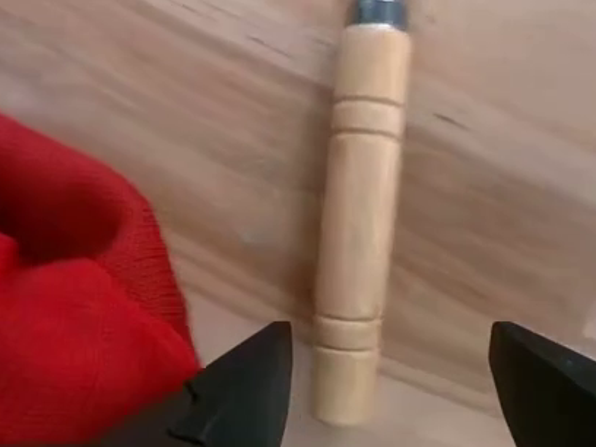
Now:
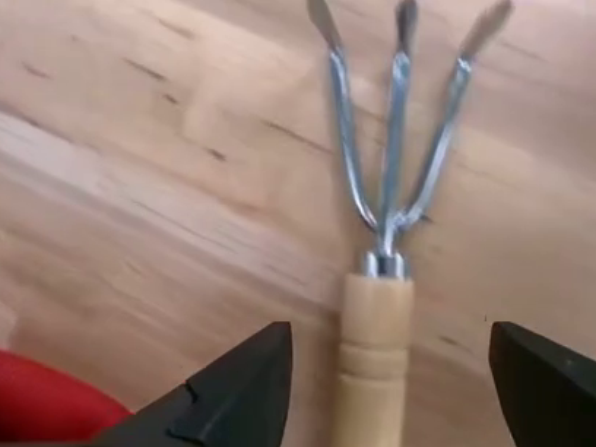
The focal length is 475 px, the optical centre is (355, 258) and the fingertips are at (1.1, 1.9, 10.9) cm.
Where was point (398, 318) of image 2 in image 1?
[393, 69]
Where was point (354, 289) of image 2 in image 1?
[348, 44]
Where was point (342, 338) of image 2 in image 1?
[335, 99]
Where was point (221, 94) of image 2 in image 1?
out of view
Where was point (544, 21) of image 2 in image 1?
out of view
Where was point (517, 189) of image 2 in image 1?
out of view
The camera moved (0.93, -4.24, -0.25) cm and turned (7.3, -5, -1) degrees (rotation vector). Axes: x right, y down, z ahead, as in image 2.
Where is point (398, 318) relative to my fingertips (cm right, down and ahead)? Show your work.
In image 1: (393, 69)
Lens distortion: small
Corrected for the turn = (393, 69) rotated by (-7.3, 5, 1) degrees = (435, 135)
Shift in y = 135 − 318 = -183 px
Pixels from centre = 135 − 258 = -123 px
Depth = (focal length × move down − pixels from centre × move ahead) ÷ shift = (475 × (-4.24) − (-123) × (-0.25)) ÷ (-183) = (-2014 − 30.75) ÷ (-183) = -2044.75 ÷ (-183) = 11.2 cm
Right of the camera = (x − centre x) × depth ÷ focal length = (398 − 355) × 11.2 ÷ 475 = 1.0 cm
Down from the camera = (y − centre y) × depth ÷ focal length = (318 − 258) × 11.2 ÷ 475 = 1.4 cm
Offset = (right, down, depth) − fingertips = (1.0, 1.4, 11.2) − (1.1, 1.9, 10.9) = (-0.1, -0.5, 0.3) cm
Between the fingers? yes
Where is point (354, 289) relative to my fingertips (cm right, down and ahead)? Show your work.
In image 1: (348, 44)
Lens distortion: small
Corrected for the turn = (348, 44) rotated by (-7.3, 5, 1) degrees = (392, 113)
Shift in y = 113 − 289 = -176 px
Pixels from centre = 113 − 258 = -145 px
Depth = (focal length × move down − pixels from centre × move ahead) ÷ shift = (475 × (-4.24) − (-145) × (-0.25)) ÷ (-176) = (-2014 − 36.25) ÷ (-176) = -2050.25 ÷ (-176) = 11.6 cm
Right of the camera = (x − centre x) × depth ÷ focal length = (354 − 355) × 11.6 ÷ 475 = 0.0 cm
Down from the camera = (y − centre y) × depth ÷ focal length = (289 − 258) × 11.6 ÷ 475 = 0.8 cm
Offset = (right, down, depth) − fingertips = (0.0, 0.8, 11.6) − (1.1, 1.9, 10.9) = (-1.1, -1.1, 0.7) cm
Between the fingers? maybe
